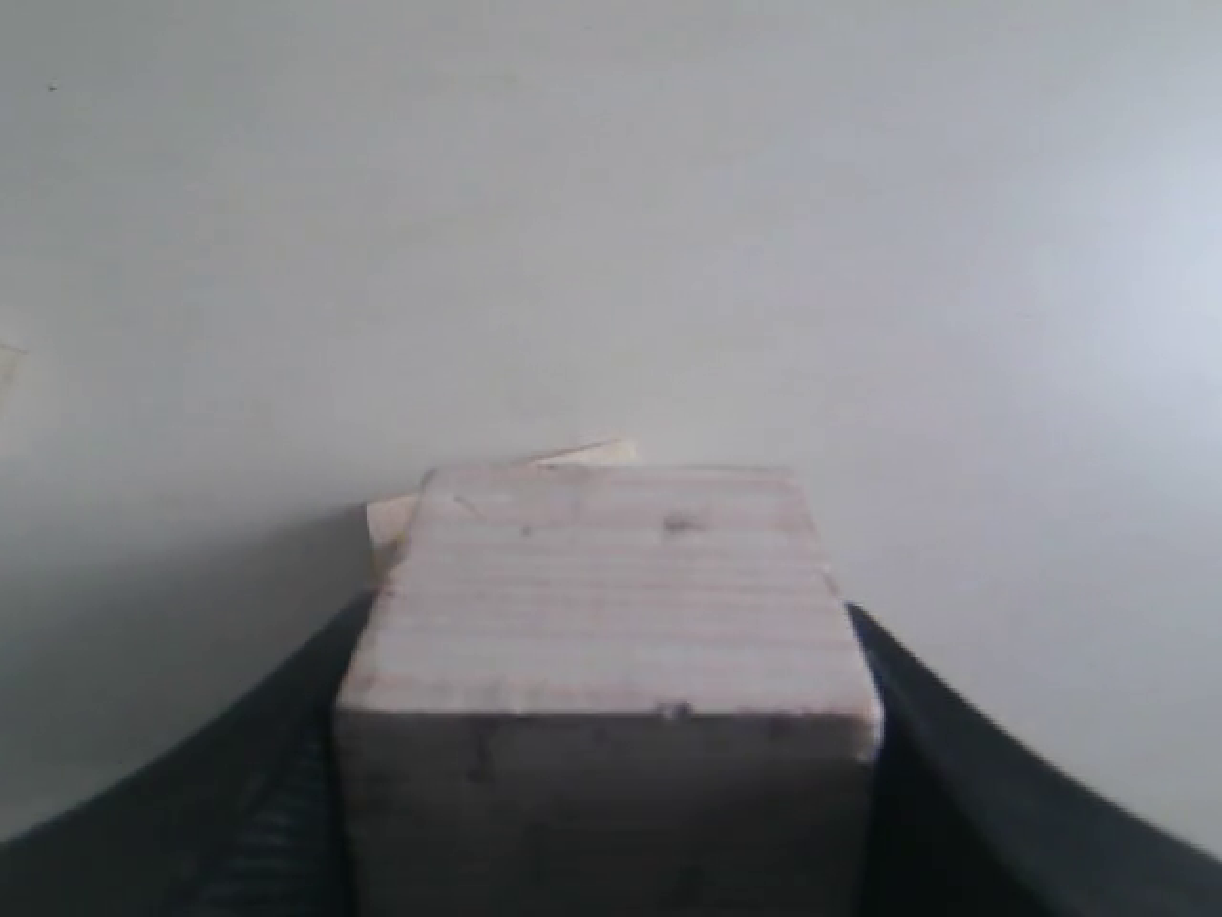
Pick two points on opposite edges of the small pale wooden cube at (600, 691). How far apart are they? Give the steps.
Real size ≈ 4.7 cm
Opposite edges: (340, 691), (875, 691)
Size in the image = 875 - 340 = 535 px
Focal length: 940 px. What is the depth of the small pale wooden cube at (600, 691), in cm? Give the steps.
Distance from the camera = focal length · real size / size in the image = 940 · 4.7 / 535 = 8.3 cm
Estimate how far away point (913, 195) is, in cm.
39.2
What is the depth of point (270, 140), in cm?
33.8
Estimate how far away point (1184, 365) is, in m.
0.414
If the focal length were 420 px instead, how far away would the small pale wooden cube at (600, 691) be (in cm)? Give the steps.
Distance from the camera = focal length · real size / size in the image = 420 · 4.7 / 535 = 3.7 cm
